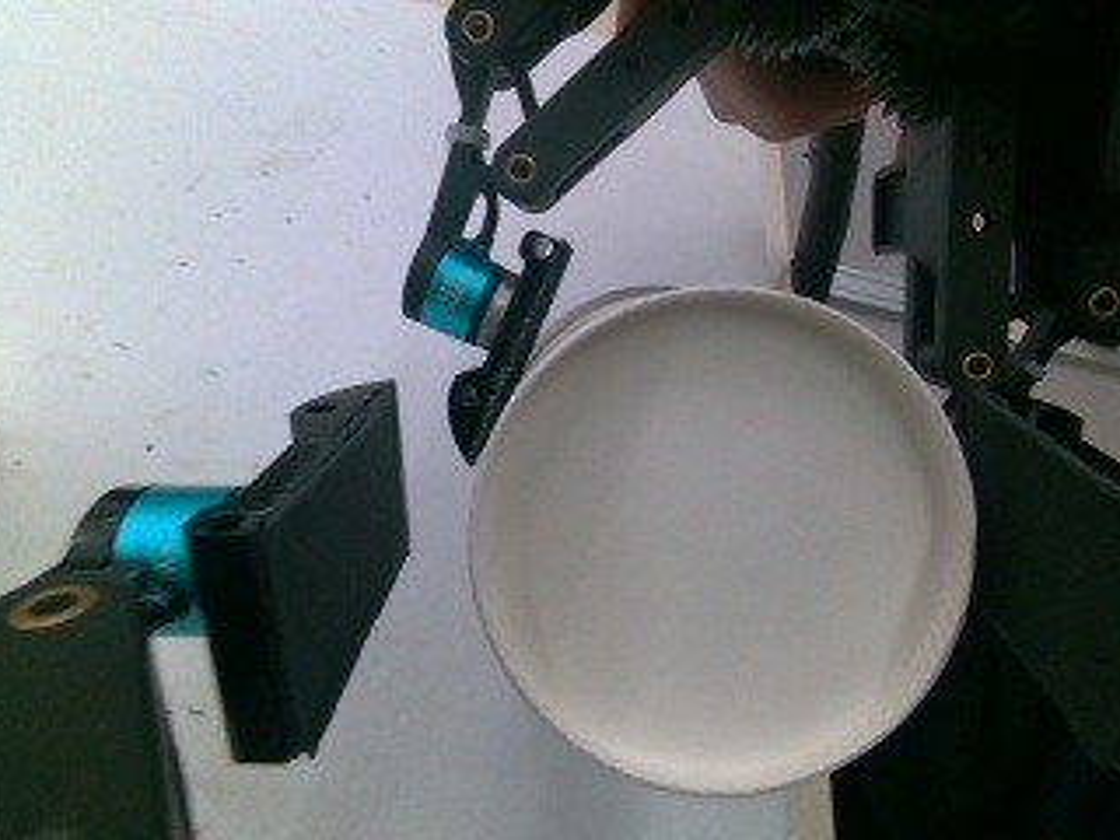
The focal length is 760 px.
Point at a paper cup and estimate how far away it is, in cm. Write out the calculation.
Position in the image: (726, 512)
Opposite edges: (722, 288), (722, 792)
Size in pixels = 792 - 288 = 504 px
Actual size ≈ 5.6 cm
Depth = focal length * actual size / size in pixels = 760 * 5.6 / 504 = 8.4 cm
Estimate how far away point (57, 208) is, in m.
0.29
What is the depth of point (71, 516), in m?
0.22
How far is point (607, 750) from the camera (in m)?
0.08
